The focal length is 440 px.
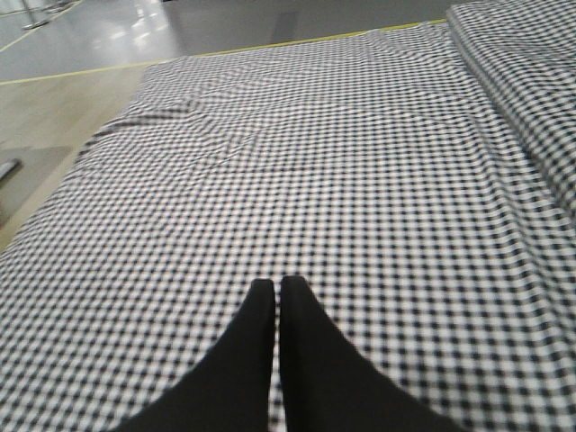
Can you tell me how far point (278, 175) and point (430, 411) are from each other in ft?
2.766

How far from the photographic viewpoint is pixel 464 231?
684 millimetres

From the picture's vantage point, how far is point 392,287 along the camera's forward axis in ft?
2.049

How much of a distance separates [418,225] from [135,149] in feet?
2.364

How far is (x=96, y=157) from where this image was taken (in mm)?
1122

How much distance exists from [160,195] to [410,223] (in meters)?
0.508

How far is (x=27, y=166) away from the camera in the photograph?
2360mm

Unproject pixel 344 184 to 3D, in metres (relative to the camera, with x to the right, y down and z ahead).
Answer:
(0.124, -0.023, 0.836)

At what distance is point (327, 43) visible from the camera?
145.8 centimetres

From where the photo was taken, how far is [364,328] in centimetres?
58.3

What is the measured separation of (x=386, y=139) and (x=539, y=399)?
57.3cm

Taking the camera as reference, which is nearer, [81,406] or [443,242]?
[81,406]

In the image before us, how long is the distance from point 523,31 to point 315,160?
633 mm

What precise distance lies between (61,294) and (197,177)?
34.8 centimetres

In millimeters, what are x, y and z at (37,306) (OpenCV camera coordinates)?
(-397, 181, 739)

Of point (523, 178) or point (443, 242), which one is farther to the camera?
point (523, 178)

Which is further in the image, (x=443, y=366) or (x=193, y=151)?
(x=193, y=151)

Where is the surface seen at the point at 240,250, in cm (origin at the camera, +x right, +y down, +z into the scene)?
(-6.3, 9.1, 74.9)

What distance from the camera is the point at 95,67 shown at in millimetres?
3463

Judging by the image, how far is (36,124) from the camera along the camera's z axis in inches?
109.84

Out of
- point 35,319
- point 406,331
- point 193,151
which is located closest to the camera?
point 406,331

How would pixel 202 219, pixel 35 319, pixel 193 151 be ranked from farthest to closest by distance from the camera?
pixel 193 151 → pixel 202 219 → pixel 35 319

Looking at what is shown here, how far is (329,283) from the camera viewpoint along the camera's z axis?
2.143 ft
